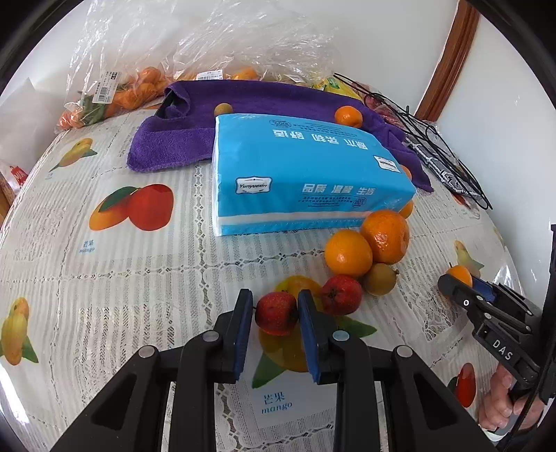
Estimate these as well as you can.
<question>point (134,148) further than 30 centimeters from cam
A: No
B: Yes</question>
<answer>A: No</answer>
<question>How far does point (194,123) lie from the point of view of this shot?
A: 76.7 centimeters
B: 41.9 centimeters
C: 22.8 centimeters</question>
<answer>C: 22.8 centimeters</answer>
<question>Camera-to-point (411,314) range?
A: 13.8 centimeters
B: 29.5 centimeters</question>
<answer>A: 13.8 centimeters</answer>
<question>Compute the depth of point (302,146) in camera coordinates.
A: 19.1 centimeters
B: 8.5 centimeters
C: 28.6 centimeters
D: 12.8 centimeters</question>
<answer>D: 12.8 centimeters</answer>
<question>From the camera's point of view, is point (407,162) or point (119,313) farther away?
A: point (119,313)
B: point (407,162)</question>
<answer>B: point (407,162)</answer>
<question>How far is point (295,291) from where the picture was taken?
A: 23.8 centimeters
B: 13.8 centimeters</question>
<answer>B: 13.8 centimeters</answer>
